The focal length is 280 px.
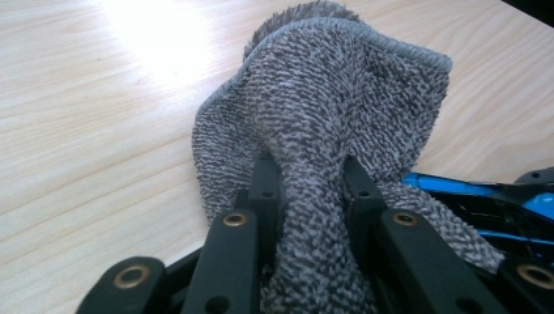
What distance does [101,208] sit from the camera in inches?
4.80

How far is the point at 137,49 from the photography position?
18.3cm

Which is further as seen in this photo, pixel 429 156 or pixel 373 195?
pixel 429 156

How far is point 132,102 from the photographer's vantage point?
158 millimetres

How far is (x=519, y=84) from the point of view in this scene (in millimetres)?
225

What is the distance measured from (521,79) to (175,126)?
271 millimetres

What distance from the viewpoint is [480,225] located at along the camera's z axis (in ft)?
0.325

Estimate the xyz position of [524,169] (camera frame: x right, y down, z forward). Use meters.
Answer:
(0.151, 0.007, 0.172)

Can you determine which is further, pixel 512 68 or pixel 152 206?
pixel 512 68

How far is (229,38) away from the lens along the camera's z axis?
0.667ft

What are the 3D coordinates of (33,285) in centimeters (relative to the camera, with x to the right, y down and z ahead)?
(-8.9, 4.7, 10.3)

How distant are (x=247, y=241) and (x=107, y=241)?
0.084m

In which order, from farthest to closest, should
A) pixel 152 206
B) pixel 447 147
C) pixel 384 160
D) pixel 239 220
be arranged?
pixel 447 147, pixel 152 206, pixel 384 160, pixel 239 220

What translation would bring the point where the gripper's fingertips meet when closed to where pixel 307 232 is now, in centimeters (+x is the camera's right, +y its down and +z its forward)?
(-0.2, 1.1, -4.3)

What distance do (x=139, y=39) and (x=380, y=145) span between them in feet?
0.565

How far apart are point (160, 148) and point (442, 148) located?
0.162 metres

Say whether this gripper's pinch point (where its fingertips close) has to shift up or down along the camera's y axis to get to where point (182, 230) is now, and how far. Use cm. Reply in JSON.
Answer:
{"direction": "down", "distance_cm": 2.4}

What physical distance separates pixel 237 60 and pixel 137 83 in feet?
0.210

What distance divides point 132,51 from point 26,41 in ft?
0.200

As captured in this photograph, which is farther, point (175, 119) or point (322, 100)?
point (175, 119)

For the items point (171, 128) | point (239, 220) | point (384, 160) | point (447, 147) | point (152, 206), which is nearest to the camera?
point (239, 220)

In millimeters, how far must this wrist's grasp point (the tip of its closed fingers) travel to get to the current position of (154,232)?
66

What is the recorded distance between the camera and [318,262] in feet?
0.224

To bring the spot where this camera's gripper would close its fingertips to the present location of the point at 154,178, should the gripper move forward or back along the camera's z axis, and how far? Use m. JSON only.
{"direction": "forward", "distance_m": 0.020}

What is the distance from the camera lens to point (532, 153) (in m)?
0.181

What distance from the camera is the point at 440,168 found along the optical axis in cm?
16.3

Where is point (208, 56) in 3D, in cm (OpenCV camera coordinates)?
(-4.6, -6.7, 18.9)
